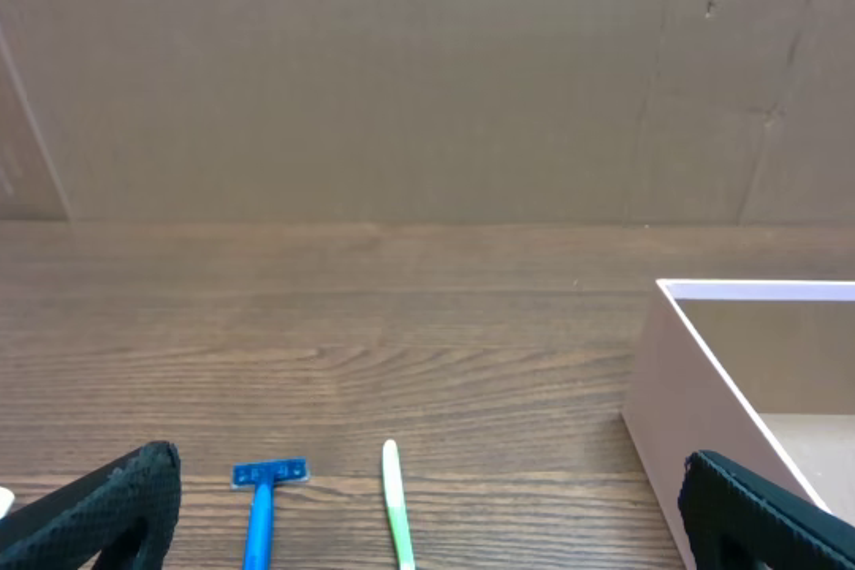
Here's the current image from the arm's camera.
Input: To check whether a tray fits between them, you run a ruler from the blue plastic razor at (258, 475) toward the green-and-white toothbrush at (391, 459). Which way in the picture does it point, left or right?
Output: right
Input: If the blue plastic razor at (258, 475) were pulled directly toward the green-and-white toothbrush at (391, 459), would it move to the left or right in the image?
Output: right
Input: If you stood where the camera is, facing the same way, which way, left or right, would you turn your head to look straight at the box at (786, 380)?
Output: right
